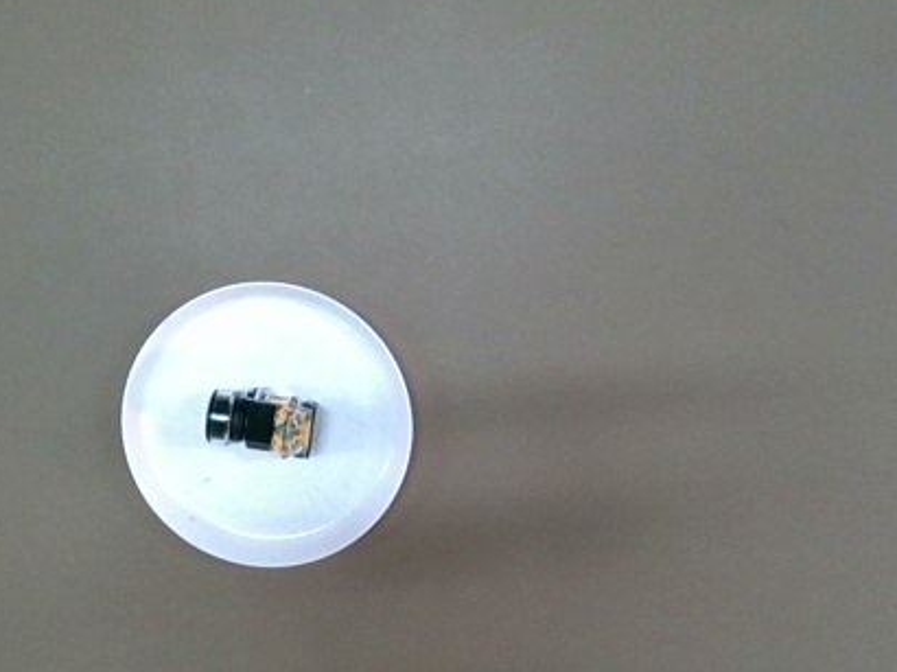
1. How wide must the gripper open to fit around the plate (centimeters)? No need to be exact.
19 cm
